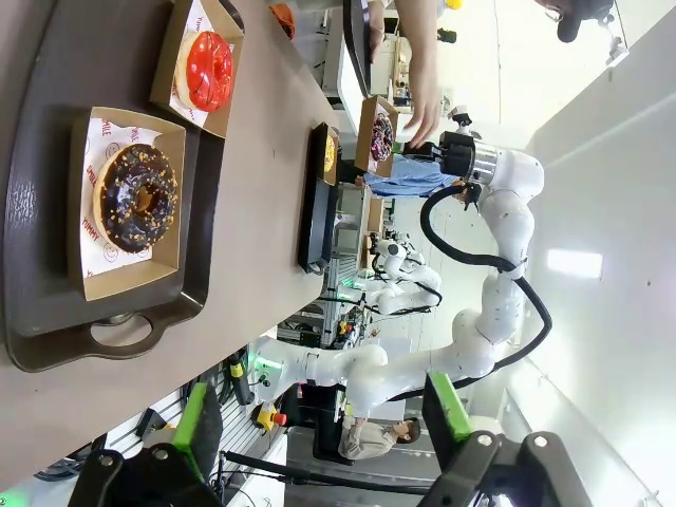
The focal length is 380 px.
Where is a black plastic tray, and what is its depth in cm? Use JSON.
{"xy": [320, 195], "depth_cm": 101.2}
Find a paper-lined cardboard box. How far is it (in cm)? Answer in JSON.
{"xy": [107, 284], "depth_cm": 28.3}
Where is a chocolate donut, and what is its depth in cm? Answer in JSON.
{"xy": [137, 185], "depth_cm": 28.4}
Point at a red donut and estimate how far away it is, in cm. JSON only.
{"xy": [205, 57], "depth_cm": 35.1}
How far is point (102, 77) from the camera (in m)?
0.26
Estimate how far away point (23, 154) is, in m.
0.20
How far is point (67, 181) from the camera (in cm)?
24.8
